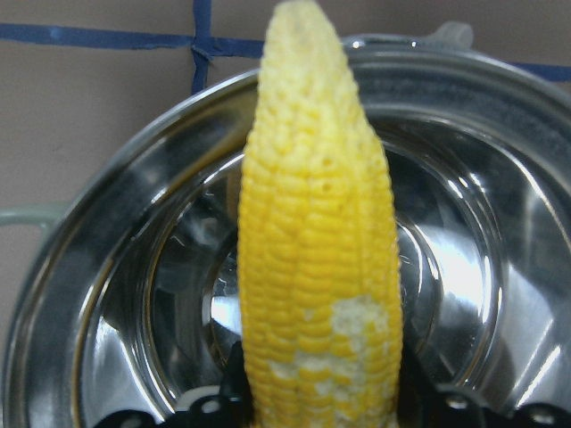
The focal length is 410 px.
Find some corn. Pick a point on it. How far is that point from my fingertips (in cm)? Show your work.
Where the fingertips would meet: pixel (319, 363), depth ≈ 16.0 cm
Corn: pixel (318, 251), depth ≈ 10.3 cm
Ahead = object depth − fingertip depth = 10.3 − 16.0 = -5.7 cm
Right of the fingertips ≈ -0.5 cm
Down from the fingertips ≈ -4.9 cm
Total distance = √(ahead² + right² + down²) = √((-5.7)² + (-0.5)² + (-4.9)²) = 7.5 cm
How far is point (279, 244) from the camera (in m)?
0.105
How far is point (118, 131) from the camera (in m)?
0.237
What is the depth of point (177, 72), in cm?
23.4
